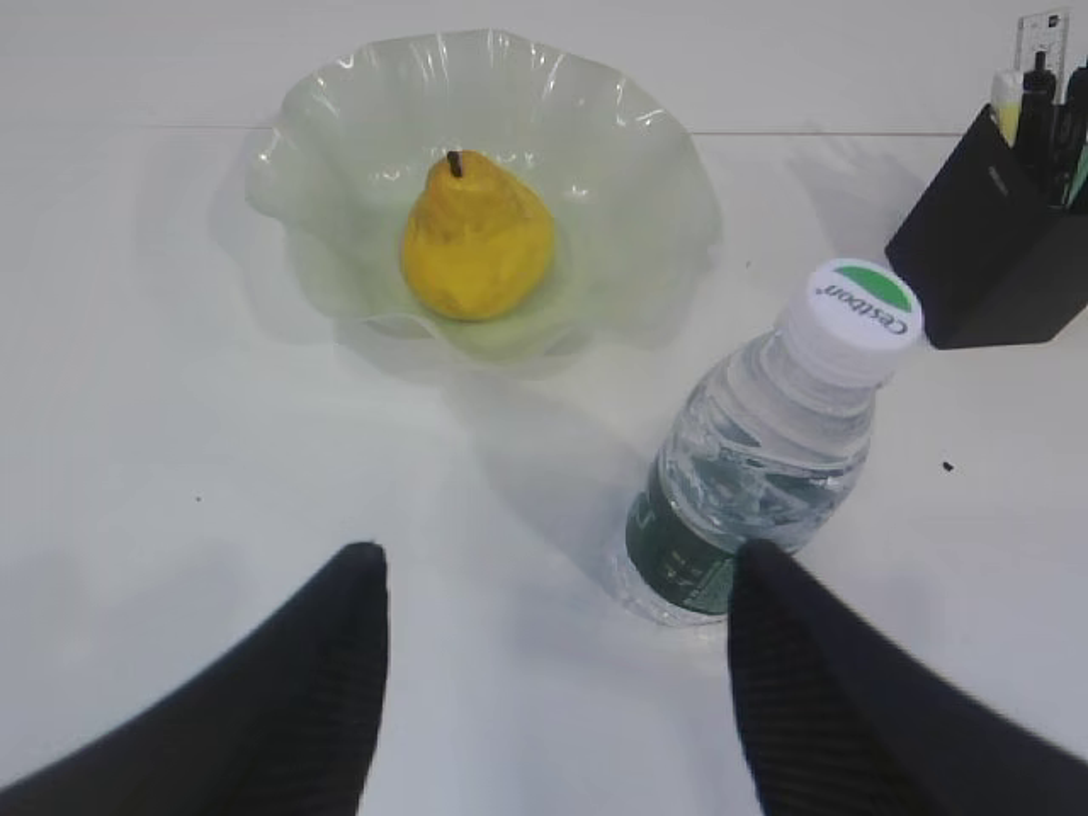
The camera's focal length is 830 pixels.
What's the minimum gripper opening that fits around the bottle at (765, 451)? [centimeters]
5.6
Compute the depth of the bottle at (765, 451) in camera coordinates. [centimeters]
24.2
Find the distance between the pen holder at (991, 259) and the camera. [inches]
15.8
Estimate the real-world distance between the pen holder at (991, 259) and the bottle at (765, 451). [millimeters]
232
